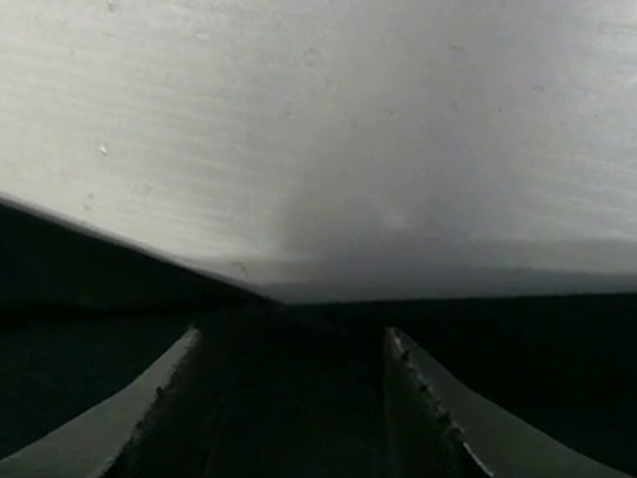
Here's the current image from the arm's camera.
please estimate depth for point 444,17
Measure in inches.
4.8 in

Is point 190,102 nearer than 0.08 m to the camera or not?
no

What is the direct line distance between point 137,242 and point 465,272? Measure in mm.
75 mm

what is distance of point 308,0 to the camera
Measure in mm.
124 mm

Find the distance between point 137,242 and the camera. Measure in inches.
6.7 in

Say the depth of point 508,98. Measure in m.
0.127 m

